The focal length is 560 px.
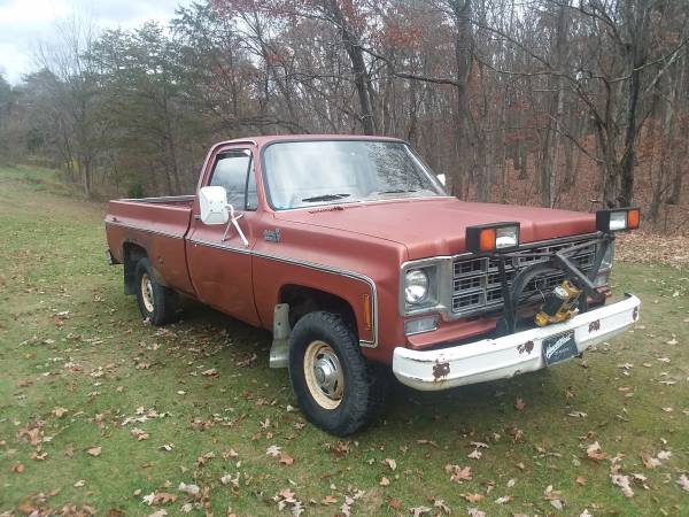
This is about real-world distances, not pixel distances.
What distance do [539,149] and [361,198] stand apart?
78.7 feet

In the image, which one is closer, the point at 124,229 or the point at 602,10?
the point at 124,229

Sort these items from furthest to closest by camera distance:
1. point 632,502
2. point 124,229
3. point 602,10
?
point 602,10 > point 124,229 > point 632,502

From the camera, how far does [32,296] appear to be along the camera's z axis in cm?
812

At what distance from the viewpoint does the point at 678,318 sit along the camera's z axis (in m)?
6.07

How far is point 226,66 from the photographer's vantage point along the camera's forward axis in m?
23.7

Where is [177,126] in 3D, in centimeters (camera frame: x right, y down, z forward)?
(-828, -651, 2770)

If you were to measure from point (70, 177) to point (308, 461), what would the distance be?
41015 millimetres

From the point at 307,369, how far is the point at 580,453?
189 cm

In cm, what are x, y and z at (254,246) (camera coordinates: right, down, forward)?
(-69, -9, 431)

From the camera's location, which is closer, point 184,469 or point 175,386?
point 184,469

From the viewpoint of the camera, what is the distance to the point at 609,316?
366cm

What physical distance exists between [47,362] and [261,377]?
2.24m

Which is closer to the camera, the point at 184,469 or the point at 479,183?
the point at 184,469

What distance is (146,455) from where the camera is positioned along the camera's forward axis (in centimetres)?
374

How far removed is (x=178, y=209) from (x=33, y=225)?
1427cm

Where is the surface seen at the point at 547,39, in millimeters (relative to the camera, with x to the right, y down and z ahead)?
(6235, -6730, 17203)

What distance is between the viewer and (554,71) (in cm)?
1177

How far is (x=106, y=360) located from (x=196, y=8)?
23362 mm

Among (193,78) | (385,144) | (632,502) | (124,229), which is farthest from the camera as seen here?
(193,78)

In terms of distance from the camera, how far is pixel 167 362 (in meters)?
5.46

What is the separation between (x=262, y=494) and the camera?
329cm

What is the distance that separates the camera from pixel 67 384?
494cm
